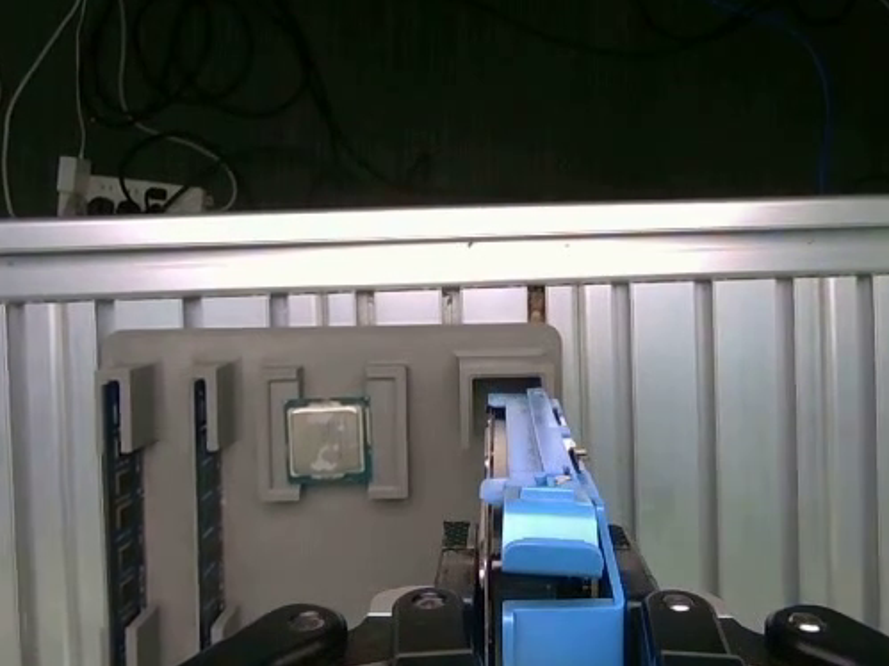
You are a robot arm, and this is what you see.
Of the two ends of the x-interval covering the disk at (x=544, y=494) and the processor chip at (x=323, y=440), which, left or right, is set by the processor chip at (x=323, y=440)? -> left
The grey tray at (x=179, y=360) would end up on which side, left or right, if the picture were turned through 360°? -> left
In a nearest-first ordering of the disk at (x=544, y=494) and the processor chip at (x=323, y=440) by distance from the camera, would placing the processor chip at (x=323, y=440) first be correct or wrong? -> wrong
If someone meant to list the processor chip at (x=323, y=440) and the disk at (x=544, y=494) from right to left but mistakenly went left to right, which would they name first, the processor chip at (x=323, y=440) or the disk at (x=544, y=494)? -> the processor chip
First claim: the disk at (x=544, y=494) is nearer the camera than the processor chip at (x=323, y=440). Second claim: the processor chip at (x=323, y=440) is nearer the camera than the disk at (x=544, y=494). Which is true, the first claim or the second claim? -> the first claim
